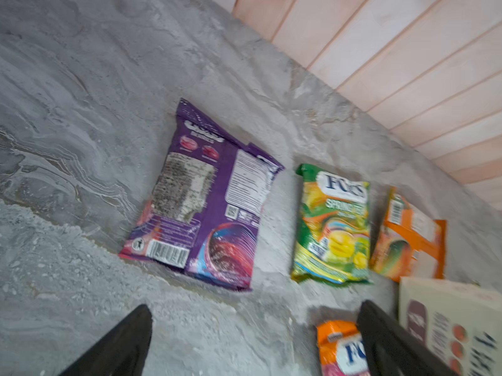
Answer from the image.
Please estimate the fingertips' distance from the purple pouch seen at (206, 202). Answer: 12.8 cm
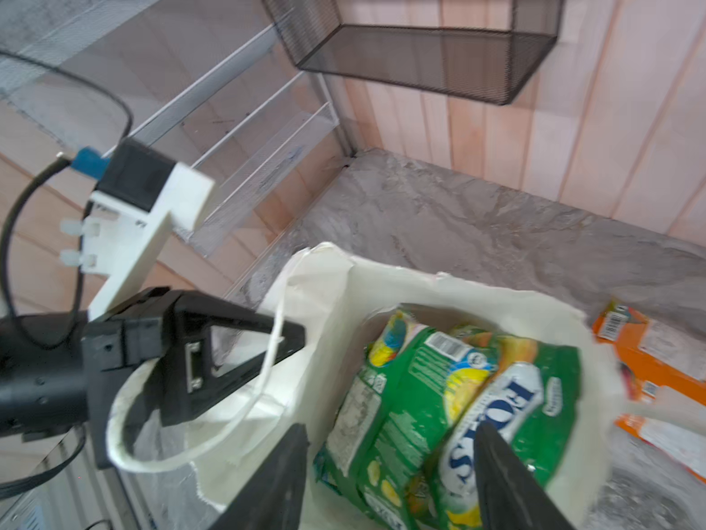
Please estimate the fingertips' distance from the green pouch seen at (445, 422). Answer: 11.9 cm
